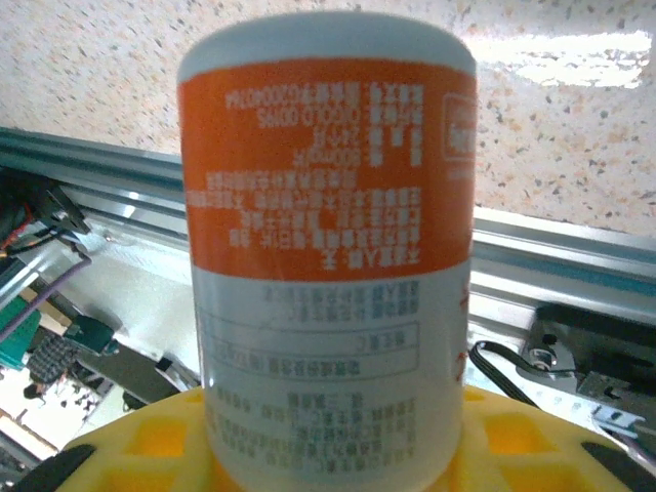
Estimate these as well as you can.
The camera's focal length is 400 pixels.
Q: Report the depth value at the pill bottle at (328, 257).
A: 0.051 meters.
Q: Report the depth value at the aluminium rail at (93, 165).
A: 0.320 meters.
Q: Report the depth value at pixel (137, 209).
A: 0.332 meters.
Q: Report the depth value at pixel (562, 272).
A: 0.187 meters.
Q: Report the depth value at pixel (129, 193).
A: 0.317 meters.
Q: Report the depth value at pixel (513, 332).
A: 0.227 meters.
